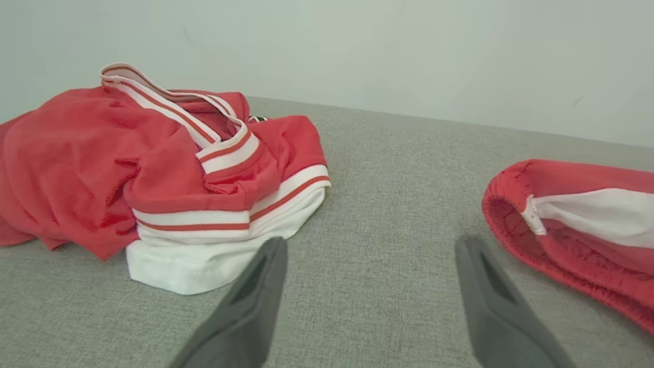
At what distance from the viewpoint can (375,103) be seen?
657mm

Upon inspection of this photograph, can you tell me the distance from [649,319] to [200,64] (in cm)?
66.3

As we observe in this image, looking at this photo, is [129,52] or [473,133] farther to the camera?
[129,52]

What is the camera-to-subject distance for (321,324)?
208 millimetres

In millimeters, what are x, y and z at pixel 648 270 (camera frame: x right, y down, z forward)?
(177, 47, 203)

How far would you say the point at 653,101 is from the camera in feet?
1.898

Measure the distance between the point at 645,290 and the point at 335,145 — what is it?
0.850 feet

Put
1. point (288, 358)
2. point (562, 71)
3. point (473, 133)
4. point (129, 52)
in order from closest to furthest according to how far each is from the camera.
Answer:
point (288, 358), point (473, 133), point (562, 71), point (129, 52)

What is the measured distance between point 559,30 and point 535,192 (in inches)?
17.95

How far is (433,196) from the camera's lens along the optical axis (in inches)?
11.91

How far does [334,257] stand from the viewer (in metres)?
0.246

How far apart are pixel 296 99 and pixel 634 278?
0.553 metres

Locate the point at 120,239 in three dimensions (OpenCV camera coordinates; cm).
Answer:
(-11.6, 3.2, 23.9)

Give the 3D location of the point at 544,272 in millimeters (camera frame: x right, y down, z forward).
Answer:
(126, 51, 223)

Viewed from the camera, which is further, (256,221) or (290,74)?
(290,74)

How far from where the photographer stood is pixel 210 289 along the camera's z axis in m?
0.228

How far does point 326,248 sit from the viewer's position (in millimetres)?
253

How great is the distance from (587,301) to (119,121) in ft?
1.052

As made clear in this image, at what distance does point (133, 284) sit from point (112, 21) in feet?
1.896

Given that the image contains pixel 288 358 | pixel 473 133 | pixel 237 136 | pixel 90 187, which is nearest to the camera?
pixel 288 358

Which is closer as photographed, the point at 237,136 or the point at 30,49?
the point at 237,136

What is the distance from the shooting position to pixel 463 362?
0.188 metres

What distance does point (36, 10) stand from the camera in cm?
69.2
